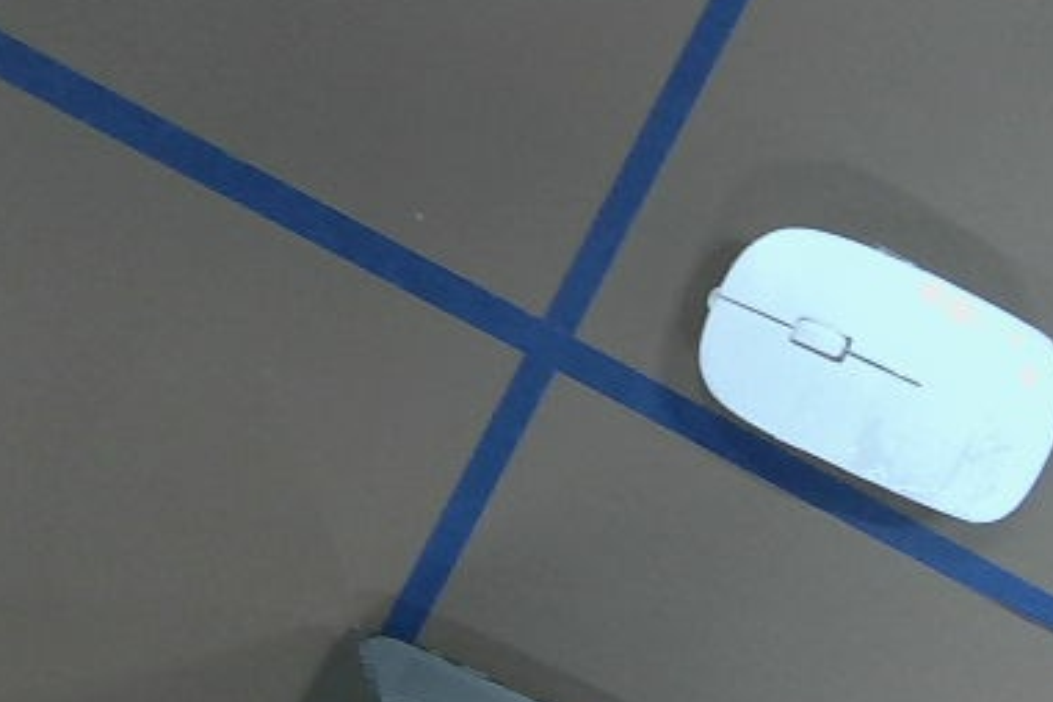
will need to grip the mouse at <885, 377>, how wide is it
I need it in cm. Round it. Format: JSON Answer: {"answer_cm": 6}
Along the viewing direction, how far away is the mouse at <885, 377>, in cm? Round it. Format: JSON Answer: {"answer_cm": 35}
